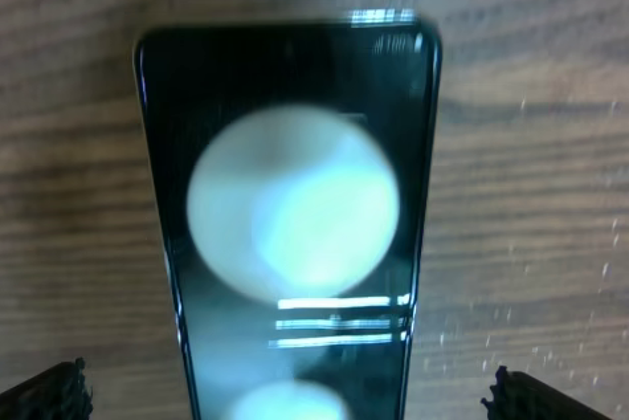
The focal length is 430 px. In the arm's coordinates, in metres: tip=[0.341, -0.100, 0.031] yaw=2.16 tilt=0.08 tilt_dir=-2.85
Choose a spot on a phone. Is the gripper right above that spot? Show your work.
Phone: pixel (295, 223)
Spot straight below the gripper: (289, 303)
Gap right in the image: about 0.001 m
Gap up in the image: about 0.026 m
Image right, in the arm's axes = (cos(yaw), sin(yaw)) = (cos(2.16), sin(2.16)) = (-0.556, 0.831)
Image up, in the arm's axes = (-sin(yaw), cos(yaw)) = (-0.831, -0.556)
Move = gap right * image right + gap up * image up = 0.001 * (-0.556, 0.831) + 0.026 * (-0.831, -0.556) = (-0.022, -0.014) m
Target = tip + move = (0.341, -0.100) + (-0.022, -0.014) = (0.319, -0.114) m
Distance to move = sqrt((-0.022)^2 + (-0.014)^2) = 0.026 m
Lined up (within 0.02 m)? 0.026 >= 0.02, so no
